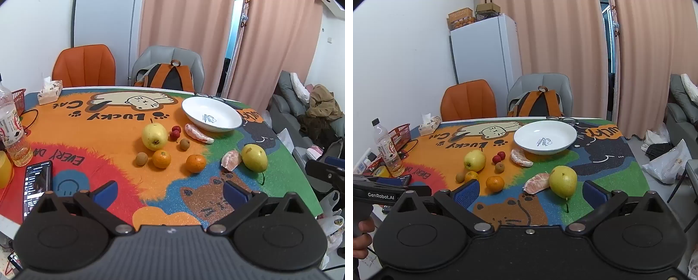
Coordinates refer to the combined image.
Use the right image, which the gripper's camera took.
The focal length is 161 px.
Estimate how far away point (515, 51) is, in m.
1.37
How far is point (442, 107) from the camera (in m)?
1.18
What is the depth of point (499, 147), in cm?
55.3
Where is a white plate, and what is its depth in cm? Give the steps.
Position in the image: (525, 133)
Opposite edges: (513, 137), (576, 137)
Size in the image = 576 − 513 = 63 px
True size ≈ 20.2 cm
Distance from the camera = focal length × true size ÷ size in the image = 161 × 20.2 ÷ 63 = 51.6 cm
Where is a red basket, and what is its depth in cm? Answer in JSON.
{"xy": [400, 135], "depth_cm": 67.3}
